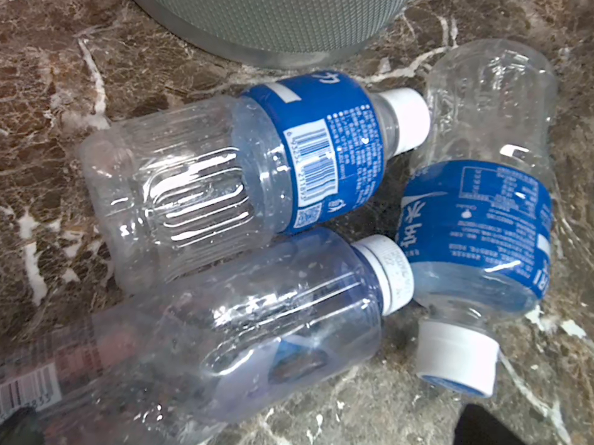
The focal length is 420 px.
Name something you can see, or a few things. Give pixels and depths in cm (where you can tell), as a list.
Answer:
- long clear bottle (176, 345)
- blue label (338, 147): 17.2 cm

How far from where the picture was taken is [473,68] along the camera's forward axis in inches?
8.75

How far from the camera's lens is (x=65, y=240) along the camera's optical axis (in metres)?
0.184

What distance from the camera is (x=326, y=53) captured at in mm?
241

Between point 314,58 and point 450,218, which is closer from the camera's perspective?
point 450,218

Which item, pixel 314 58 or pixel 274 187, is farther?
pixel 314 58

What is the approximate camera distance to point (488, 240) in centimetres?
18.5

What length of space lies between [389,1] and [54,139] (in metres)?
0.184

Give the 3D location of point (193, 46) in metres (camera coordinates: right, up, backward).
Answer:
(-0.061, 0.096, -0.233)

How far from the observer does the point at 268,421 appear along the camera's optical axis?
0.647 feet

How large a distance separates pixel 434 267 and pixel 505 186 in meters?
0.044

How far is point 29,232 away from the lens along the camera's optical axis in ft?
0.589

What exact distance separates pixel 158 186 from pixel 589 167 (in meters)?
0.294

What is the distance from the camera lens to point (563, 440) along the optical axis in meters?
0.246

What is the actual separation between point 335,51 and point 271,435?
19.1 cm

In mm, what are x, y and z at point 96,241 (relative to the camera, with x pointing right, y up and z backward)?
(-94, -8, -189)

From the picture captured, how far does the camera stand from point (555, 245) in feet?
0.921

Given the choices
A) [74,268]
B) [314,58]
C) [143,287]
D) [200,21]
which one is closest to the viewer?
[143,287]
